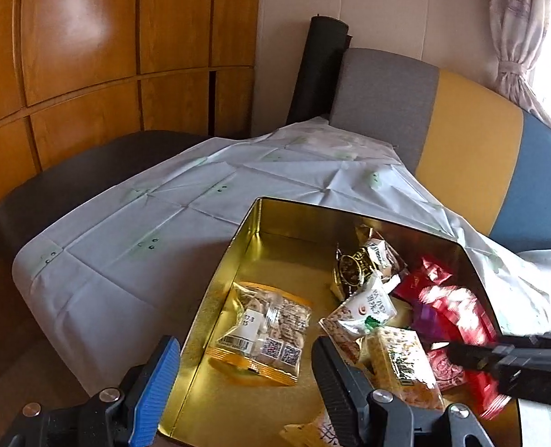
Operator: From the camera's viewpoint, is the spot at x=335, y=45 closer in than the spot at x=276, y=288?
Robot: No.
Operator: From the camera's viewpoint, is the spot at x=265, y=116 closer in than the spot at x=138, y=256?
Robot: No.
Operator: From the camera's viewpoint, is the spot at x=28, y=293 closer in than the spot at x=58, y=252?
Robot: Yes.
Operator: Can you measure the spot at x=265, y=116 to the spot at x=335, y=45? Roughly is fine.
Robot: About 58cm.
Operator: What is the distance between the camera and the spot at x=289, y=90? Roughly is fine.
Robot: About 134cm.
